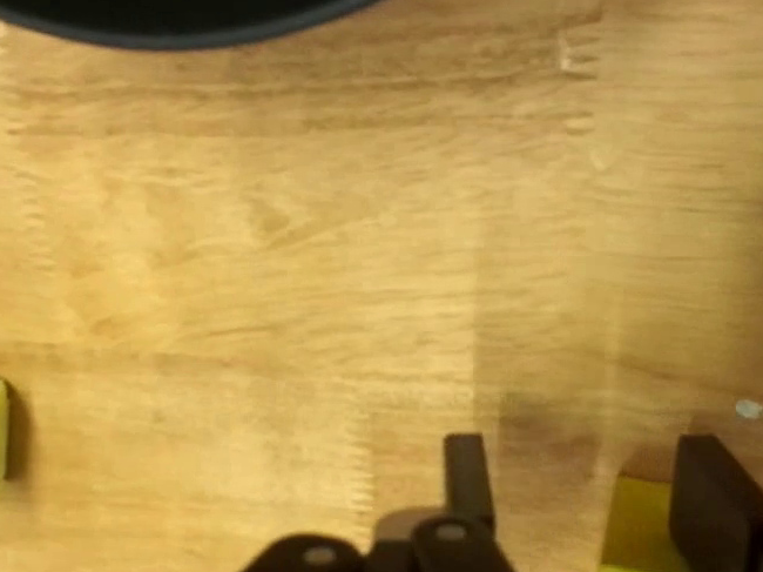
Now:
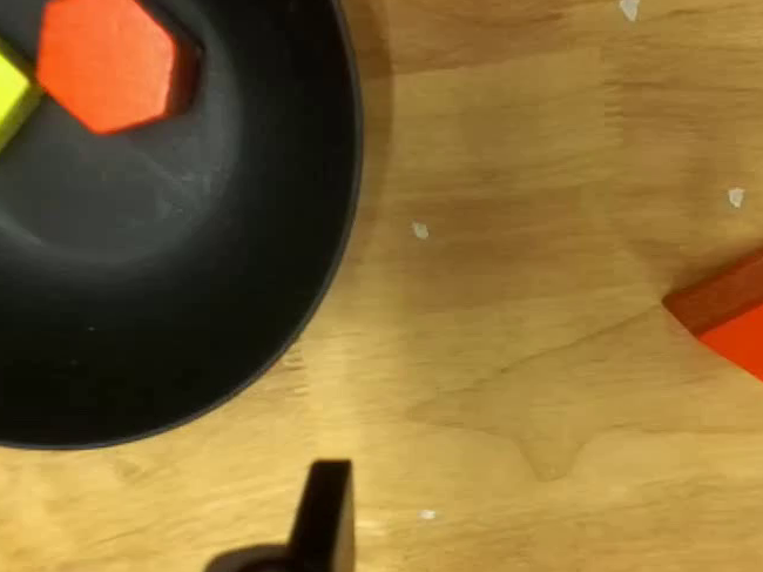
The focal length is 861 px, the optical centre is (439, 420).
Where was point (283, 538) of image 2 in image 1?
[487, 392]
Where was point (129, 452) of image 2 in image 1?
[278, 190]
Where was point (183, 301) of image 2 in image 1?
out of view
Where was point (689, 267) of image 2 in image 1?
out of view
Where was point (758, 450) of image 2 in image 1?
out of view
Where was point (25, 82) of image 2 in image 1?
out of view
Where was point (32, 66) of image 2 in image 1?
out of view
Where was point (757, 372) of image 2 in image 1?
out of view
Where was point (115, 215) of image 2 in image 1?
out of view
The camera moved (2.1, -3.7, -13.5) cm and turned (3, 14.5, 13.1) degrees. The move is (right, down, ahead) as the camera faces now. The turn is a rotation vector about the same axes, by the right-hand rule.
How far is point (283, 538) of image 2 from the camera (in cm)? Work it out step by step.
Match in image 1: (487, 392)
Lens distortion: small
Without the rotation = (487, 392) rotated by (-3, -14.5, -13.1) degrees = (266, 452)
Parallax in y = 452 - 538 = -86 px
Pixels from centre = 452 - 420 = 32 px
Depth = (focal length * move down - pixels from centre * move ahead) / parallax = (861 * (-3.7) - 32 * (-13.5)) / (-86) = (-3185.7 - (-432)) / (-86) = -2753.7 / (-86) = 32.0 cm
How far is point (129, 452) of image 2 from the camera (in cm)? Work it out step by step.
Match in image 1: (278, 190)
Lens distortion: small
Without the rotation = (278, 190) rotated by (-3, -14.5, -13.1) degrees = (-8, 291)
Parallax in y = 291 - 452 = -161 px
Pixels from centre = 291 - 420 = -129 px
Depth = (focal length * move down - pixels from centre * move ahead) / parallax = (861 * (-3.7) - (-129) * (-13.5)) / (-161) = (-3185.7 - 1741.5) / (-161) = -4927.2 / (-161) = 30.6 cm
